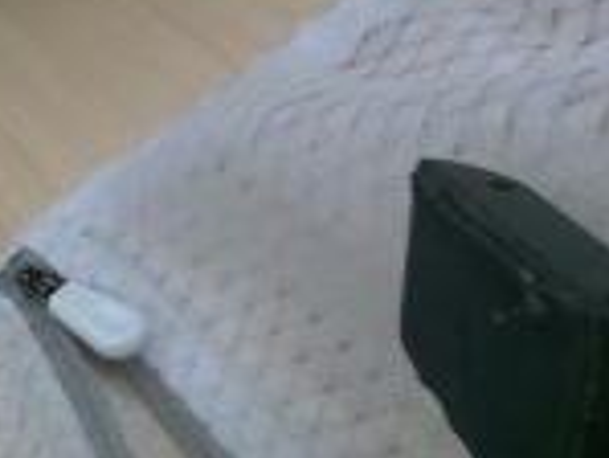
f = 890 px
Q: Quick one: depth of point column 296, row 427 in centimetres?
A: ~15.3 cm
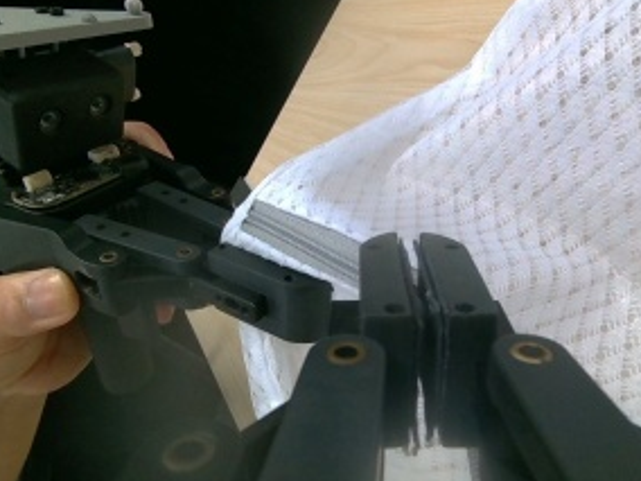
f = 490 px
Q: Quick one: depth of point column 226, row 220 in centimetres?
A: ~15.6 cm
